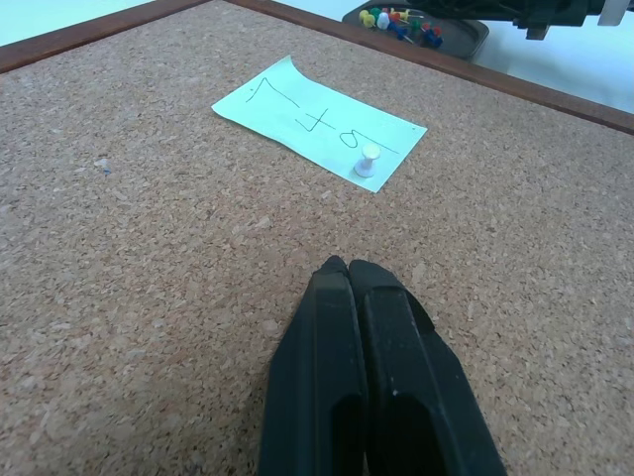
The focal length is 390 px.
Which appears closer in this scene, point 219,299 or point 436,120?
point 219,299

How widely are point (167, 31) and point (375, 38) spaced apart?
0.384 feet

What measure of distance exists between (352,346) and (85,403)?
0.06 meters

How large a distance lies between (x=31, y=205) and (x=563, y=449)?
0.15 meters

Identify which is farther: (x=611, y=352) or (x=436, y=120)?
(x=436, y=120)

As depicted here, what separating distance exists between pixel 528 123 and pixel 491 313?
0.12 meters

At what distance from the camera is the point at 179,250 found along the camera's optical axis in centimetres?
11.0

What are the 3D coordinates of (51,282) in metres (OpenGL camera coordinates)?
(-0.068, -0.011, -0.099)

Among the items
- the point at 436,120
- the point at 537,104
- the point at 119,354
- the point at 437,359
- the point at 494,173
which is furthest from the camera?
the point at 537,104

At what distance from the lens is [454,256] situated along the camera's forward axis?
0.395ft

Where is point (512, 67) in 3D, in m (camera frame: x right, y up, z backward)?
(0.120, 0.106, -0.237)

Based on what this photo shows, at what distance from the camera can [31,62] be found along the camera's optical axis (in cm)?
17.1

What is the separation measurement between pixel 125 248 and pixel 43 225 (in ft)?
0.09

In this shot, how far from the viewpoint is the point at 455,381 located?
2.51 inches

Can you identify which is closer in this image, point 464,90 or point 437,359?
point 437,359

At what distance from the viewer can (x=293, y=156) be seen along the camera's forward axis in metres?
0.15

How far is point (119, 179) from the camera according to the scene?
0.415 ft

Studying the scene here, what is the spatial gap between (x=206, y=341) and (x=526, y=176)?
0.13 metres

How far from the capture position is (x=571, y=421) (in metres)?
0.09

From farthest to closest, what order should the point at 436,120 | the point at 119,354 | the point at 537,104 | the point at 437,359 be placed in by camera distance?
1. the point at 537,104
2. the point at 436,120
3. the point at 119,354
4. the point at 437,359

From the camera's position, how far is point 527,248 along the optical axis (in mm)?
126

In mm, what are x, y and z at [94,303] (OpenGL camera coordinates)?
(-55, -16, -96)

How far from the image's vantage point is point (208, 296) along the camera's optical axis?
0.10m
